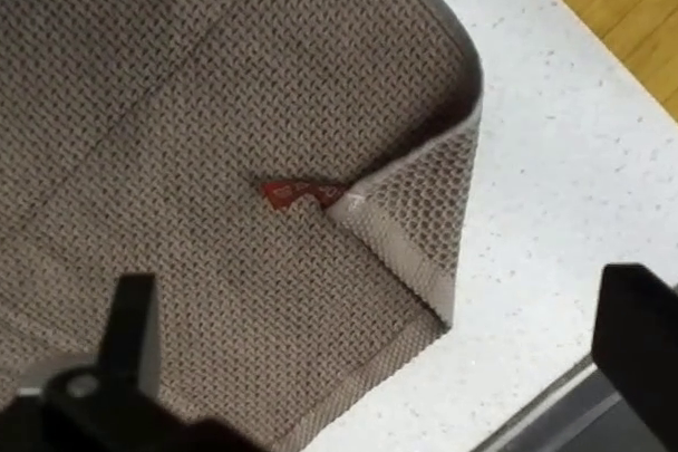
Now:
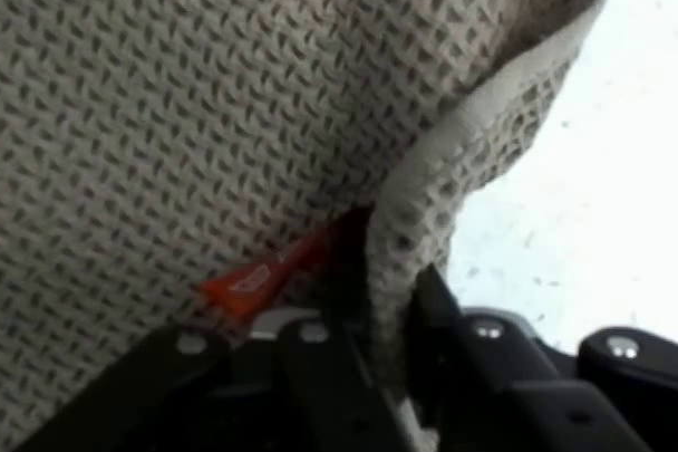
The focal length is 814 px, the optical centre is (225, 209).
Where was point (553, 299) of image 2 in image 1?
[496, 242]
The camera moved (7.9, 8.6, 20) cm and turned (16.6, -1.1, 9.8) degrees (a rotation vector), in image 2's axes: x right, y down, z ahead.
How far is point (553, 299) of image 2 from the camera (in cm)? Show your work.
In image 1: (496, 242)
Lens distortion: small
Corrected for the turn = (496, 242) rotated by (-16.6, 1.1, -9.8) degrees = (549, 436)
Disparity in y = 436 - 299 = 137 px
Pixels from centre = 436 - 209 = 227 px
Depth = (focal length * move down - pixels from centre * move ahead) / disparity = (814 * 8.6 - 227 * 20) / 137 = (7000.4 - 4540) / 137 = 2460.4 / 137 = 18.0 cm
